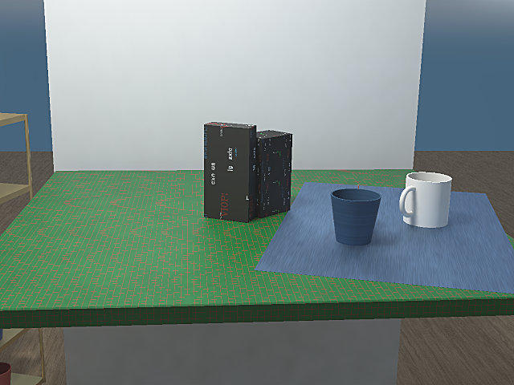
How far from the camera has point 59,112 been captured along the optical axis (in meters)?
1.713

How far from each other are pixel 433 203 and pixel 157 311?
0.611 m

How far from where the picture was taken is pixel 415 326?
8.430ft

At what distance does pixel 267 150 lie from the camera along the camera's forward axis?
51.82 inches

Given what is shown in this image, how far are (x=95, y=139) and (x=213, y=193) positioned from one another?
0.550 meters

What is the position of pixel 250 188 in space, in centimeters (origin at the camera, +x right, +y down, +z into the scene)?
(-1.2, -0.9, 130.3)

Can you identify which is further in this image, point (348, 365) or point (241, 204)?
point (348, 365)

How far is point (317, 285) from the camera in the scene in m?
1.013

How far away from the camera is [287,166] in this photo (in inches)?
53.88

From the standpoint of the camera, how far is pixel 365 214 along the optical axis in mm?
1167

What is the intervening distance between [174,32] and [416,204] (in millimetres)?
772

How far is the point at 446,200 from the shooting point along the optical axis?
1.299 m

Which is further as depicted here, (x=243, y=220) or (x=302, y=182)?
(x=302, y=182)

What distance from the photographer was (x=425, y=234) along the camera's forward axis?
4.133 feet

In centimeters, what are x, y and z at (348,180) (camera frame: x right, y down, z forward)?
(22.5, -2.9, 166.6)

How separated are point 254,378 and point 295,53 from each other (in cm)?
93.0

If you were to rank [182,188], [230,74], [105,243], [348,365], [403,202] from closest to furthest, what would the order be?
[105,243] → [403,202] → [182,188] → [230,74] → [348,365]
